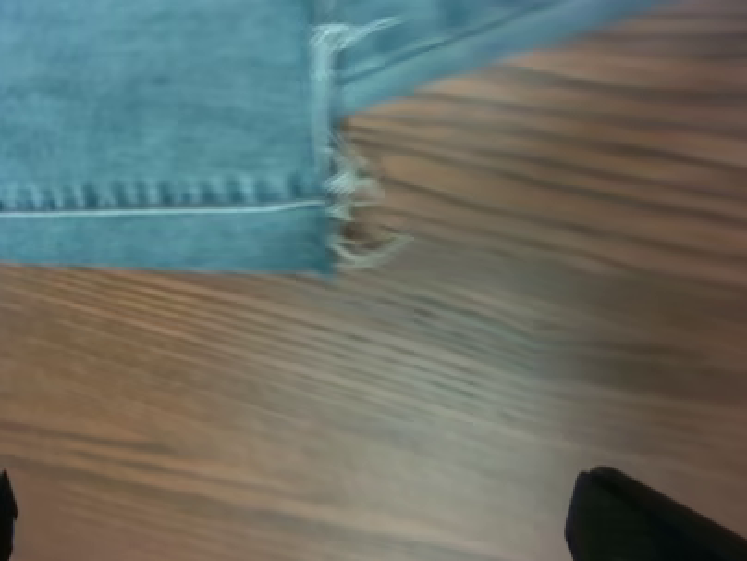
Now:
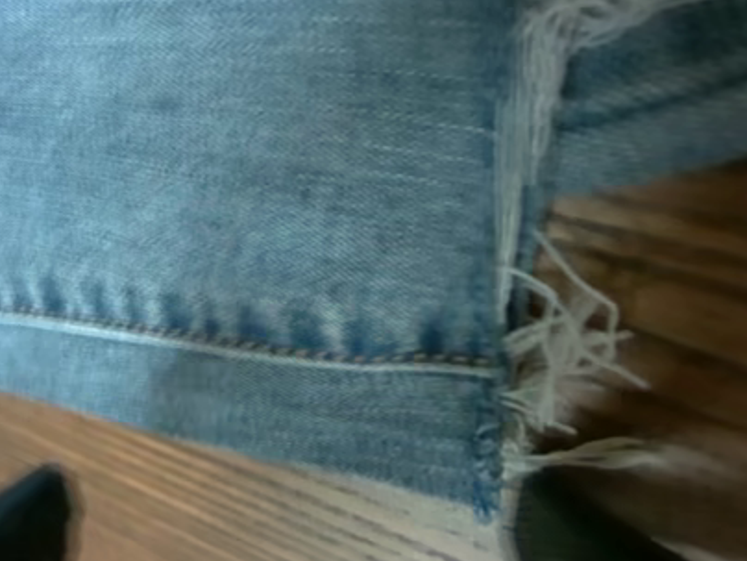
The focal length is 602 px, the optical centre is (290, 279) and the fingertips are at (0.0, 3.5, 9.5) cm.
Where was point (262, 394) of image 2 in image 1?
[216, 232]
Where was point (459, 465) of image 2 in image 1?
[313, 252]
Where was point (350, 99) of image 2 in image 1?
[249, 75]
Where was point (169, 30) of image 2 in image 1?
[162, 44]
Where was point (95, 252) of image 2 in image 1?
[118, 165]
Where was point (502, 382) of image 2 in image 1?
[327, 205]
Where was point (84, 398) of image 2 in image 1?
[111, 257]
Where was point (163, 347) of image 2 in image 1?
[159, 215]
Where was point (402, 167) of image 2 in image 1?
[275, 105]
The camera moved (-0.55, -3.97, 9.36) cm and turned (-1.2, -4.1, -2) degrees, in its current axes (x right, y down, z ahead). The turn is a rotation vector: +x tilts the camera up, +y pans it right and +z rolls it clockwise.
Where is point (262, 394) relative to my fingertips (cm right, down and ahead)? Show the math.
Match in image 1: (216, 232)
Lens distortion: small
Corrected for the turn = (216, 232) rotated by (1.2, 4.1, 2) degrees = (261, 218)
Parallax in y = 218 - 394 = -176 px
Pixels from centre = 218 - 279 = -61 px
Depth = (focal length * move down - pixels from centre * move ahead) / parallax = (602 * (-3.97) - (-61) * 9.36) / (-176) = (-2389.94 - (-570.96)) / (-176) = -1818.98 / (-176) = 10.3 cm
Right of the camera = (x - centre x) * depth / focal length = (262 - 290) * 10.3 / 602 = -0.5 cm
Down from the camera = (y - centre y) * depth / focal length = (394 - 279) * 10.3 / 602 = 2.0 cm
From the fingertips = (right, down, depth) - fingertips = (-0.5, 2.0, 10.3) - (0.0, 3.5, 9.5) = (-0.5, -1.5, 0.8) cm
Between the fingers? maybe
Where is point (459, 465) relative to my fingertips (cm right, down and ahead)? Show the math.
Match in image 1: (313, 252)
Lens distortion: small
Corrected for the turn = (313, 252) rotated by (1.2, 4.1, 2) degrees = (358, 241)
Parallax in y = 241 - 465 = -224 px
Pixels from centre = 241 - 279 = -38 px
Depth = (focal length * move down - pixels from centre * move ahead) / parallax = (602 * (-3.97) - (-38) * 9.36) / (-224) = (-2389.94 - (-355.68)) / (-224) = -2034.26 / (-224) = 9.1 cm
Right of the camera = (x - centre x) * depth / focal length = (459 - 290) * 9.1 / 602 = 2.6 cm
Down from the camera = (y - centre y) * depth / focal length = (465 - 279) * 9.1 / 602 = 2.8 cm
From the fingertips = (right, down, depth) - fingertips = (2.6, 2.8, 9.1) - (0.0, 3.5, 9.5) = (2.6, -0.7, -0.4) cm
Between the fingers? maybe
